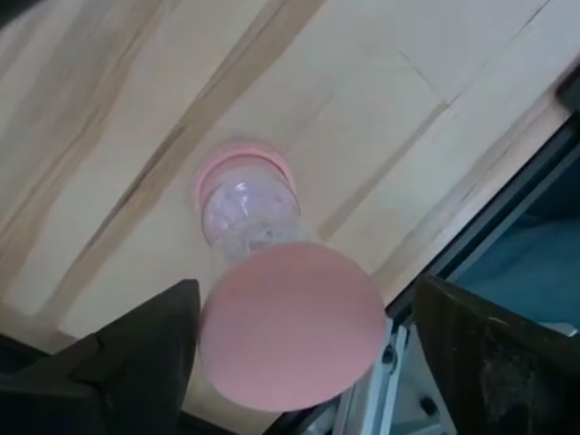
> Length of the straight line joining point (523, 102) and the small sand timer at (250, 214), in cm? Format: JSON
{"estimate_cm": 14.1}
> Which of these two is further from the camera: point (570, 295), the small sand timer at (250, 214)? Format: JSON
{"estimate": "point (570, 295)"}
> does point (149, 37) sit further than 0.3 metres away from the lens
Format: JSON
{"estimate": false}
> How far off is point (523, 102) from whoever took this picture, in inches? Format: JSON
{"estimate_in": 7.8}
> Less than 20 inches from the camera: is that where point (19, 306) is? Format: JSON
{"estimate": true}
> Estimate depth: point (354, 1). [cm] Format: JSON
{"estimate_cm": 16.5}
